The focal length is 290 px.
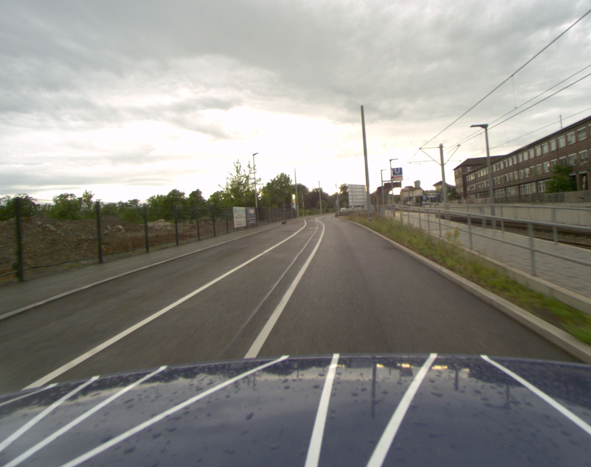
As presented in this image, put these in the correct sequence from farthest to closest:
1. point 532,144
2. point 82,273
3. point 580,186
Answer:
point 532,144 > point 580,186 > point 82,273

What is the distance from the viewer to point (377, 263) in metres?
8.44

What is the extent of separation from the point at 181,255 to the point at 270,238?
6267 millimetres

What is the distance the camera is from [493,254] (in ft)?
21.5

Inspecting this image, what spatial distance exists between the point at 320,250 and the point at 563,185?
2221 inches

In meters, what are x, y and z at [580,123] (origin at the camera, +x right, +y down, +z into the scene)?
(46.68, -17.85, 39.65)

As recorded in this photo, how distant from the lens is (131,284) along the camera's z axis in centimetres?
792

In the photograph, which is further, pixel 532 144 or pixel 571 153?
pixel 532 144

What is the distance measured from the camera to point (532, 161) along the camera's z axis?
55595mm

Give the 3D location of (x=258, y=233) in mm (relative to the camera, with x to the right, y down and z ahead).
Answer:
(-2619, -47, 22259)

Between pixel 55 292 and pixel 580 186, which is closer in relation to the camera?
pixel 55 292

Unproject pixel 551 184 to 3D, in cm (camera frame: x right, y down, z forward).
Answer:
(4610, -853, 4508)

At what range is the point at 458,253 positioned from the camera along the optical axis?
23.0 feet

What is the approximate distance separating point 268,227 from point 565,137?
184 feet

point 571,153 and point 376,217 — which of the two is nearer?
point 376,217

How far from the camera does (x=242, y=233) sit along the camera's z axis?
2243cm

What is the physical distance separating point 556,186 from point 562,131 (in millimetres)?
9953

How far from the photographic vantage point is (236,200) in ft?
195

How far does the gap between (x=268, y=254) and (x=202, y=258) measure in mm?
2401

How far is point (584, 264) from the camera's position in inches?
194

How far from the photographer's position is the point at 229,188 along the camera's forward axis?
61.4 metres

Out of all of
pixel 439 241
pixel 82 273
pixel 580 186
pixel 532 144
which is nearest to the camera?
pixel 439 241

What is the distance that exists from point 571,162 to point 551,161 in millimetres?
6139
